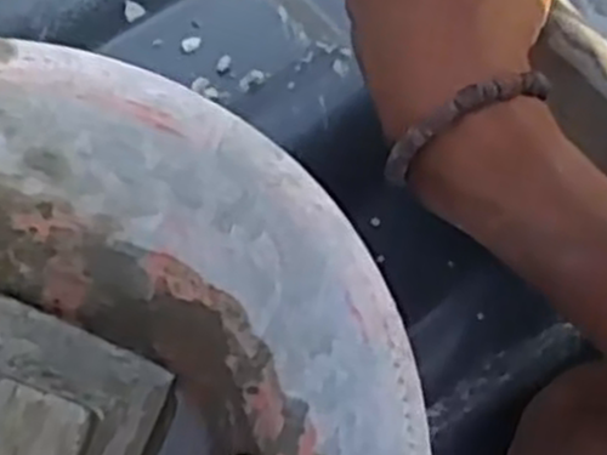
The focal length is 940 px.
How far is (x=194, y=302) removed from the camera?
0.34 metres

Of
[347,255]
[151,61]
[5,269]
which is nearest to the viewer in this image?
[347,255]

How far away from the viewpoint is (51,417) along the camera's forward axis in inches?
12.22

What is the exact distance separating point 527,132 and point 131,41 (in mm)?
294

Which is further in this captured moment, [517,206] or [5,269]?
[5,269]

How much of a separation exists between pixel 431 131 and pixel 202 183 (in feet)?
0.24

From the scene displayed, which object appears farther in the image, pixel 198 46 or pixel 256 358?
pixel 198 46

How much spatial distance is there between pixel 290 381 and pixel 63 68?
122 millimetres

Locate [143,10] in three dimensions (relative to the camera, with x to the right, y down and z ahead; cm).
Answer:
(-9.1, -12.3, 53.6)

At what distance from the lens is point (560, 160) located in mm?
300

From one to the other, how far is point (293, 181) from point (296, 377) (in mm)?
65

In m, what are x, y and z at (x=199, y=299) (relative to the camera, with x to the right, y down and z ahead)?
(-0.037, 0.025, 0.333)

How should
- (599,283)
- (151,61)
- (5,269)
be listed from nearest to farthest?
(599,283) < (5,269) < (151,61)

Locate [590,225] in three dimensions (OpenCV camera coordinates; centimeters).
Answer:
(9.1, -0.1, 30.2)

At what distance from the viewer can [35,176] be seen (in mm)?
313

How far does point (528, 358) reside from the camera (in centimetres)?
47.1

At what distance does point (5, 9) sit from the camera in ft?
1.63

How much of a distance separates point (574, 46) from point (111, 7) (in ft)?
0.90

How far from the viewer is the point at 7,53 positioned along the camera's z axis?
278 millimetres

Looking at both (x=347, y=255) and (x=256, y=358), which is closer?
(x=347, y=255)

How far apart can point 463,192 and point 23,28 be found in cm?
29.2

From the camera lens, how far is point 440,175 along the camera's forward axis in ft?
1.02

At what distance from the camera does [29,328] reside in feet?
1.14
